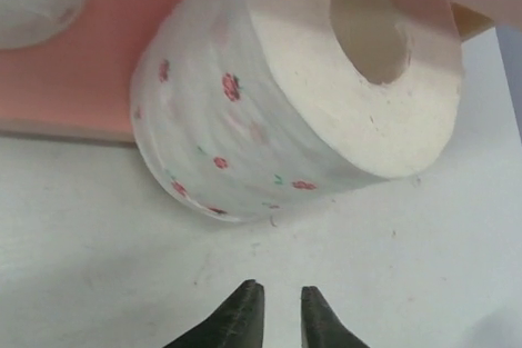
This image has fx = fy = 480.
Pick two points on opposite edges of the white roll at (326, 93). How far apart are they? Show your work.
Physical span ≈ 14.6 cm
Edge pixels: (131, 93), (459, 93)
Apparent span = 459 - 131 = 328 px
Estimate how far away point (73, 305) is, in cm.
23.7
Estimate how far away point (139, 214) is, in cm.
26.1
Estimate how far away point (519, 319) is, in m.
0.46
